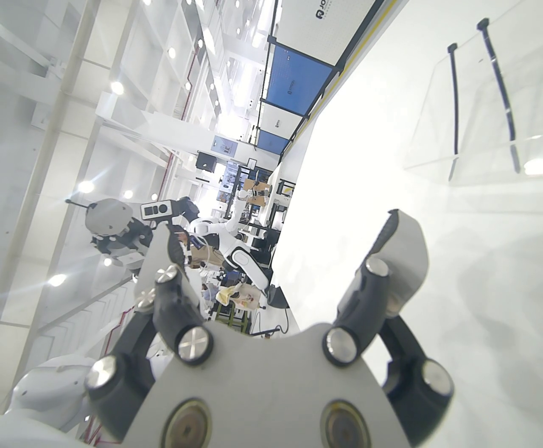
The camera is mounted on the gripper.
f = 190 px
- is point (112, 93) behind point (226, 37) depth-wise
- no
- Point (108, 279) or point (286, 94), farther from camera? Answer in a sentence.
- Point (108, 279) is further.
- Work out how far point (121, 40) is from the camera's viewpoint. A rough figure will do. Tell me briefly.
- Depth: 2.6 m.
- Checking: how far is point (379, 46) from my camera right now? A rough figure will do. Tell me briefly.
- 0.4 m from the camera.
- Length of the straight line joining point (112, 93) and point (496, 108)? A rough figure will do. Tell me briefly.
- Around 3.9 m, point to point.
